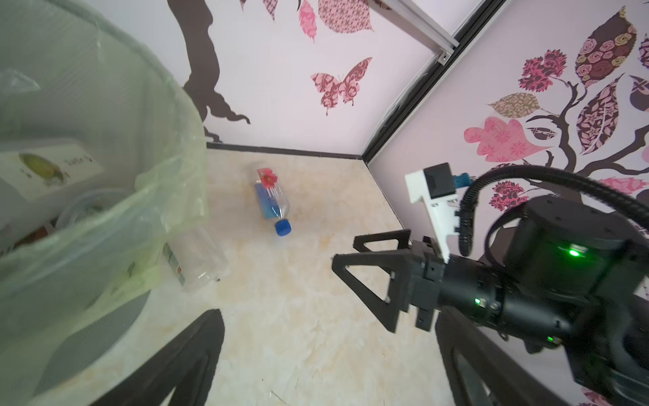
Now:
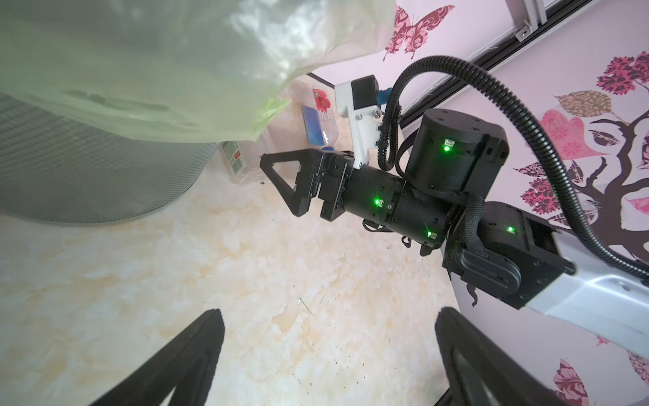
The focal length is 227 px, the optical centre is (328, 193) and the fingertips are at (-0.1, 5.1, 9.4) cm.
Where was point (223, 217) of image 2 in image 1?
[178, 331]
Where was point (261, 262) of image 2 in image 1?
[223, 366]
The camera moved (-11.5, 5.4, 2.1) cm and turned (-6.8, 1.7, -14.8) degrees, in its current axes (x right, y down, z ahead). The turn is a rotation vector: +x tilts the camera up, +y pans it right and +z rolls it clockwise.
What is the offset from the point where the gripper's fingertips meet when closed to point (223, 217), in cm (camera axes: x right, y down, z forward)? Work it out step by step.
Match in image 1: (178, 331)
Lens distortion: small
With the camera's turn undone = (178, 331) rotated by (6.8, -1.7, 14.8) degrees = (150, 258)
Parallax in x = 150 - 223 = -73 px
Pixels from centre = 150 - 328 = -178 px
Depth = (focal length * move right - pixels from centre * move ahead) / parallax = (227 * (-11.5) - (-178) * 2.1) / (-73) = (-2610.5 - (-373.8)) / (-73) = -2236.7 / (-73) = 30.6 cm
Right of the camera ~ -14.2 cm
Down from the camera ~ 3.0 cm
From the fingertips = (right, down, depth) - fingertips = (-14.2, 3.0, 30.6) - (-0.1, 5.1, 9.4) = (-14.1, -2.1, 21.2) cm
Between the fingers? no
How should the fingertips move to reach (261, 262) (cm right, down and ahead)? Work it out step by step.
Match in image 1: (223, 366)
Lens distortion: small
With the camera's turn undone = (223, 366) rotated by (6.8, -1.7, 14.8) degrees = (187, 299)
Parallax in x = 187 - 261 = -74 px
Pixels from centre = 187 - 328 = -141 px
Depth = (focal length * move right - pixels from centre * move ahead) / parallax = (227 * (-11.5) - (-141) * 2.1) / (-74) = (-2610.5 - (-296.1)) / (-74) = -2314.4 / (-74) = 31.3 cm
Right of the camera ~ -9.2 cm
Down from the camera ~ 8.8 cm
From the fingertips = (right, down, depth) - fingertips = (-9.2, 8.8, 31.3) - (-0.1, 5.1, 9.4) = (-9.1, 3.7, 21.9) cm
Between the fingers? no
